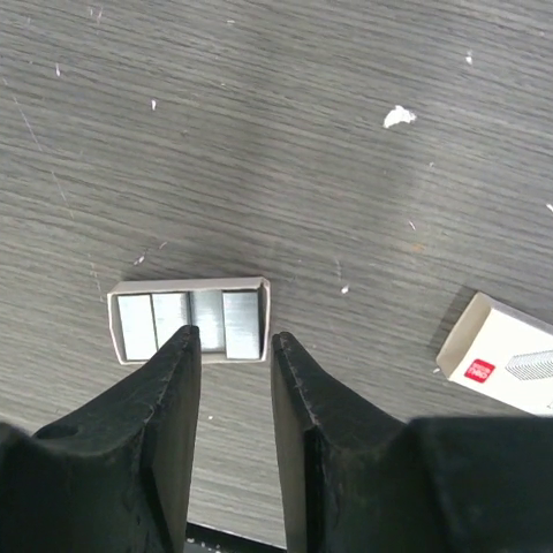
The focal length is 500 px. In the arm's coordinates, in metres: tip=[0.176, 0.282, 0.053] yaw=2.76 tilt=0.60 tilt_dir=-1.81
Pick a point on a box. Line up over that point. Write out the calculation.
Box: pixel (513, 357)
Spot straight below the gripper: (244, 309)
Error right in the image ≈ 0.094 m
Error up in the image ≈ -0.014 m
Image right, in the arm's axes = (cos(yaw), sin(yaw)) = (cos(2.76), sin(2.76)) = (-0.928, 0.372)
Image up, in the arm's axes = (-sin(yaw), cos(yaw)) = (-0.372, -0.928)
Move = error right × image right + error up × image up = 0.094 × (-0.928, 0.372) + (-0.014) × (-0.372, -0.928) = (-0.082, 0.048) m
New position = tip + move = (0.176, 0.282) + (-0.082, 0.048) = (0.094, 0.330) m
Distance to move = √((-0.082)² + 0.048²) = 0.095 m
Lined up already (within 0.02 m)? 0.095 ≥ 0.02, so no
